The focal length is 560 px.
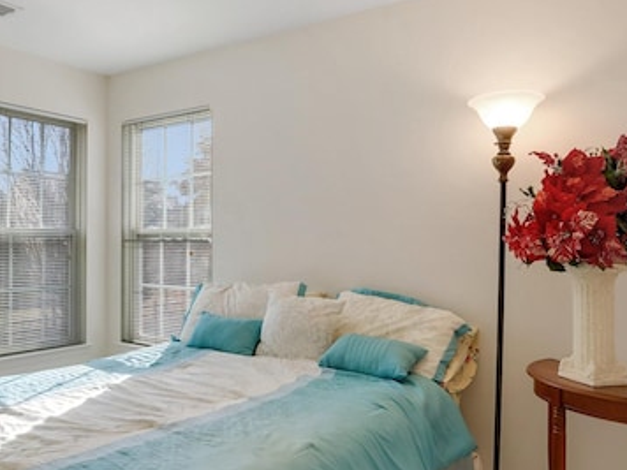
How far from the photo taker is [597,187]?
6.94 ft

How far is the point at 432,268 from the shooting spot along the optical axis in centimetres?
304

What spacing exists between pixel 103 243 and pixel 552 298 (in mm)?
3129

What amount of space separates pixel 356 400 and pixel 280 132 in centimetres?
185

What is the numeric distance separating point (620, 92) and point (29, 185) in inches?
140

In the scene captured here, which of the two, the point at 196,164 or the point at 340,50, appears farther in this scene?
the point at 196,164

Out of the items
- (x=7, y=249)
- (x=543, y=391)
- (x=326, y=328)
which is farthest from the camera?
(x=7, y=249)

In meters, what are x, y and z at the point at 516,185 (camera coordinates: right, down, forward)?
(0.95, -0.24, 2.87)

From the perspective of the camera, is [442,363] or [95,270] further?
[95,270]

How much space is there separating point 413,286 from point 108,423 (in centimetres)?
178

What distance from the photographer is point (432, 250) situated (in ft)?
9.99

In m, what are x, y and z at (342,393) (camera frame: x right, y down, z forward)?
(0.11, 0.64, 2.32)

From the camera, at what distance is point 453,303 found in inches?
118

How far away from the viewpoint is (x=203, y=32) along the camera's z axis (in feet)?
11.3

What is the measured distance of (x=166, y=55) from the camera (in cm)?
385

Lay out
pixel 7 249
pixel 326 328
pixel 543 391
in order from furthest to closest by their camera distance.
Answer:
pixel 7 249, pixel 326 328, pixel 543 391

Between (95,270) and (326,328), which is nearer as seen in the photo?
(326,328)

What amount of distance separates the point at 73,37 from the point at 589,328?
3215mm

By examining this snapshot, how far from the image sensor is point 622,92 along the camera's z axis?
2.66 m

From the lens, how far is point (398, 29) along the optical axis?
3.16m

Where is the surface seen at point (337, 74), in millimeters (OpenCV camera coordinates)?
(123, -936, 3335)

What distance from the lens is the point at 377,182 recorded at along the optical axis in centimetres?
320

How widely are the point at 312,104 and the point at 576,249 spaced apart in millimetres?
1799
